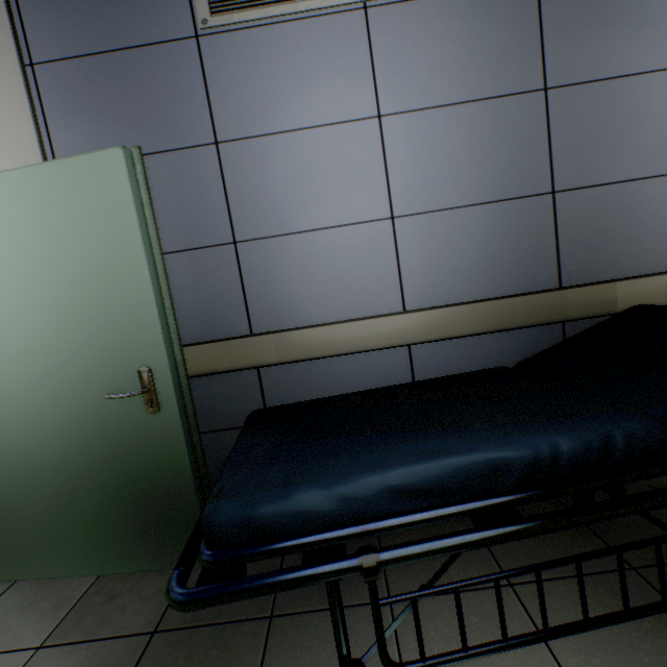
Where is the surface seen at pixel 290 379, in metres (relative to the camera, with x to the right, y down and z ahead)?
(-0.23, 0.25, 1.79)

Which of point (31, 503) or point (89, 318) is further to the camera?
point (31, 503)

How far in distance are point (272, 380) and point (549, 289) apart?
1.50 meters

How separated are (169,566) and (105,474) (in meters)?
0.57

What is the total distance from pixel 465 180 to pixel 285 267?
101cm

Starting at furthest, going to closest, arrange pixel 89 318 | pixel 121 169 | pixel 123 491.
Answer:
1. pixel 123 491
2. pixel 89 318
3. pixel 121 169

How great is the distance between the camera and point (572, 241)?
171 cm

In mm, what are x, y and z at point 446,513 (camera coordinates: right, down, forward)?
(279, 444, 823)

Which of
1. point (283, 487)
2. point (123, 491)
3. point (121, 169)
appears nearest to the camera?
point (283, 487)

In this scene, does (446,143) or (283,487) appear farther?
(446,143)

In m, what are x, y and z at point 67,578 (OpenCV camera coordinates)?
(-1.43, 1.32, 1.79)

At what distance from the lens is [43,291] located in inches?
61.4

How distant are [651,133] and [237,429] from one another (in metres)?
2.59

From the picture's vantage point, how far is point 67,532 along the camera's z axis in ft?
5.65

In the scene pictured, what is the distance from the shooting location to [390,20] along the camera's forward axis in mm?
1588

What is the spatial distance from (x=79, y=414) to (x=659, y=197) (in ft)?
10.1

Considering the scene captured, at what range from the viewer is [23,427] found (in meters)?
1.66

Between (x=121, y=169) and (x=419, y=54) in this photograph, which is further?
(x=419, y=54)

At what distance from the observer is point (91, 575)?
5.86 ft

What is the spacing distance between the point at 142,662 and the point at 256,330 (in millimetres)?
1410

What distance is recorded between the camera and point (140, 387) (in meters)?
1.58

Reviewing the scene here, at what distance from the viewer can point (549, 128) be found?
164cm

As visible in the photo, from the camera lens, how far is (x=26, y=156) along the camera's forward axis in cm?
163
